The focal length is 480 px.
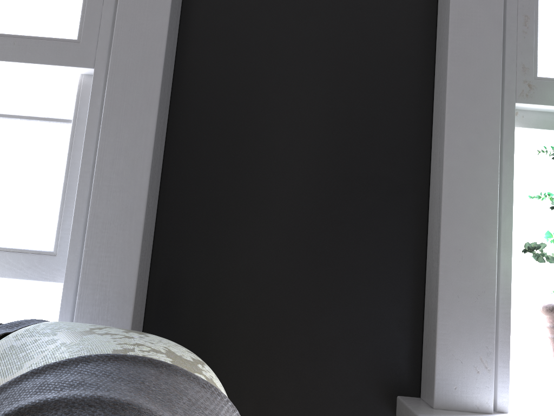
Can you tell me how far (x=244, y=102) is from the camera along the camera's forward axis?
1.71 m

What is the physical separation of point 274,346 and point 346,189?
23.0 inches

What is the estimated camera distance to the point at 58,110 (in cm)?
167

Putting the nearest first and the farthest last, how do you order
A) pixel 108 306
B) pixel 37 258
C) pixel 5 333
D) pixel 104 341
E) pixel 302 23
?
pixel 104 341, pixel 5 333, pixel 108 306, pixel 37 258, pixel 302 23

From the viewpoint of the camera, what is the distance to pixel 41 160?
5.42ft

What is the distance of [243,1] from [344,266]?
1030mm

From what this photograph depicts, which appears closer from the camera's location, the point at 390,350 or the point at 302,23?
the point at 390,350

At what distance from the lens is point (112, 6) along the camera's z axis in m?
1.64

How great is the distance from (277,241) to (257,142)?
358mm

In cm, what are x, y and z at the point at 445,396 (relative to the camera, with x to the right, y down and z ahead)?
(51, 54, 144)

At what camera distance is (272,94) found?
5.62 ft

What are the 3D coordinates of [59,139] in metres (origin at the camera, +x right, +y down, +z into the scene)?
(-0.75, -0.27, 1.66)

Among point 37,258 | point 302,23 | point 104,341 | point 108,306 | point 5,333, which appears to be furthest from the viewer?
point 302,23

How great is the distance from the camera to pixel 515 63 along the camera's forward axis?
1609 mm

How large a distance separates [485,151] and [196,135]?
97 centimetres

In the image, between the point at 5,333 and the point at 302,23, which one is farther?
the point at 302,23

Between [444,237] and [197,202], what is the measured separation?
83 cm

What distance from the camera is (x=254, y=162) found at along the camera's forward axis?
1.68 meters

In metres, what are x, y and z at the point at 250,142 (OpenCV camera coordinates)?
(-0.09, -0.26, 1.69)

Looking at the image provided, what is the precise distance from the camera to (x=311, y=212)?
165 centimetres

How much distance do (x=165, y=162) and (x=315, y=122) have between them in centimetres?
54

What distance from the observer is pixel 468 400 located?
144 centimetres
